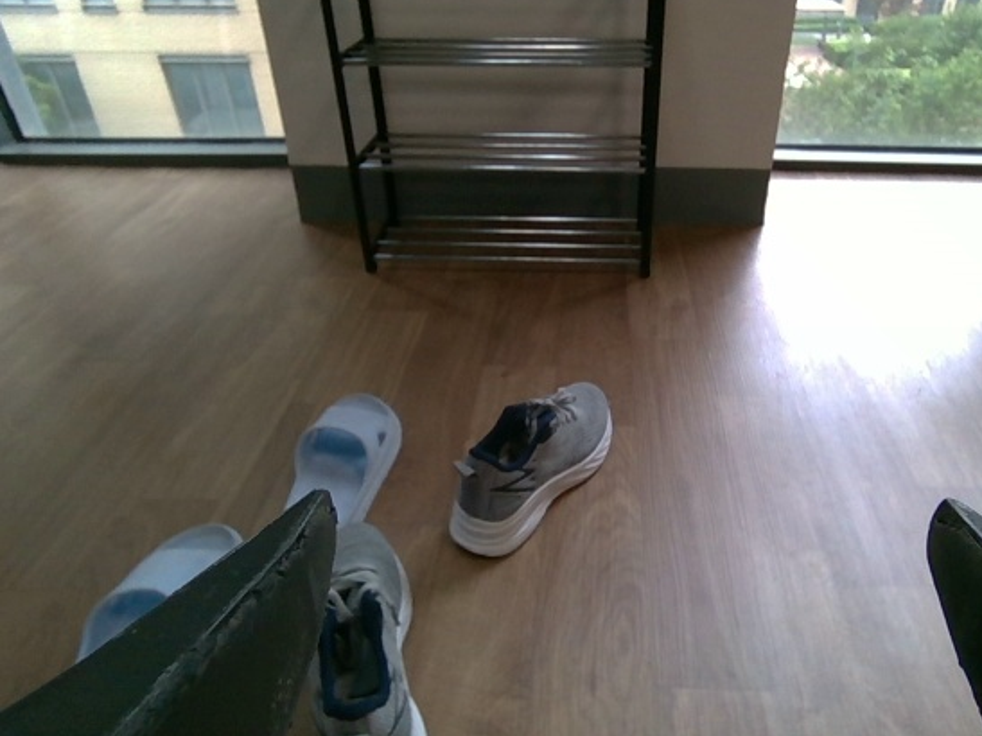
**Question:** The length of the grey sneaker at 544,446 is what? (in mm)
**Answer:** 233

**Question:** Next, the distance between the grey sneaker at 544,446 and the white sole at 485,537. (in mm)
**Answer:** 108

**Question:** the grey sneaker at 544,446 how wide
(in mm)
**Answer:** 96

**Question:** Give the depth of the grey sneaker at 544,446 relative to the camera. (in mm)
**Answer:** 735

